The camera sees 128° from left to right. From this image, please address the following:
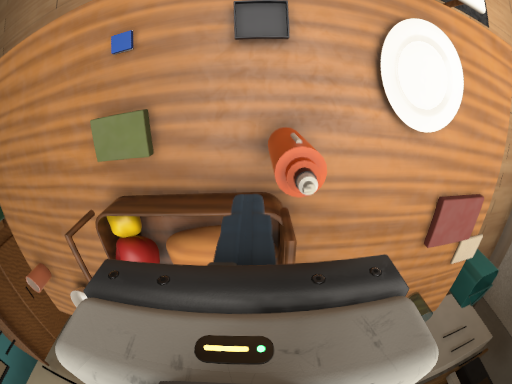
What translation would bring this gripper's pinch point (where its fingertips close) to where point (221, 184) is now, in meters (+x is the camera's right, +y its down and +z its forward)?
(-0.067, -0.026, 0.313)

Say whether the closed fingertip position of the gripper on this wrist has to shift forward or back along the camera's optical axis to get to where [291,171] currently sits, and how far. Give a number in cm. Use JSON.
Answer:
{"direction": "forward", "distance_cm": 10.4}

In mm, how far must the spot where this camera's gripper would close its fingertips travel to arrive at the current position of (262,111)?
300

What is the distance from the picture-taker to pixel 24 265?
4.156 feet

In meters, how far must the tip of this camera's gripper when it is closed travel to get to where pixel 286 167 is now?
0.130

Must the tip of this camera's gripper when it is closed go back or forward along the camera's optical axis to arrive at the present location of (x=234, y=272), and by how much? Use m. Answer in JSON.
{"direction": "back", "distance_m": 0.091}

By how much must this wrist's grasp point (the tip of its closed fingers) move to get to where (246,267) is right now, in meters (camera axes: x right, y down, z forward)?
(0.002, 0.015, -0.089)

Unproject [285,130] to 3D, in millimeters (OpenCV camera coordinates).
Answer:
(51, -106, 386)

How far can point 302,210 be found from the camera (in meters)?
0.503

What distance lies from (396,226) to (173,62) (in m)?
0.648

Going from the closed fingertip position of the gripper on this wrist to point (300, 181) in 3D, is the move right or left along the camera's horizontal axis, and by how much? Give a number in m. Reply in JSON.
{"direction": "right", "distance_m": 0.053}

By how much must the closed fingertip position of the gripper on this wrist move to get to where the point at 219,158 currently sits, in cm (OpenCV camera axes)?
(-6.8, -7.8, 29.0)

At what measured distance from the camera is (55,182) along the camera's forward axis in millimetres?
470

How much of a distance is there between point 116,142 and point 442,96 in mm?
734

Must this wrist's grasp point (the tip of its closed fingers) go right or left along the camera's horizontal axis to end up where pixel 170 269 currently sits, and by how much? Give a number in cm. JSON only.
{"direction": "left", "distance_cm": 2.4}

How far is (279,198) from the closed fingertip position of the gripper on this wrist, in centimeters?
33.2

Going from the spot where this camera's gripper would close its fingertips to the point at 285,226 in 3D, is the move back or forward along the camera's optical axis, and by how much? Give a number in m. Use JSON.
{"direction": "forward", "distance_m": 0.183}

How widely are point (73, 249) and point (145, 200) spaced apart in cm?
18.8

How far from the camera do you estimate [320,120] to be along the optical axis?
422mm

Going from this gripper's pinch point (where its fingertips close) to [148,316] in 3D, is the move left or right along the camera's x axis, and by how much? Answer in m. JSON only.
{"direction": "left", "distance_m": 0.025}
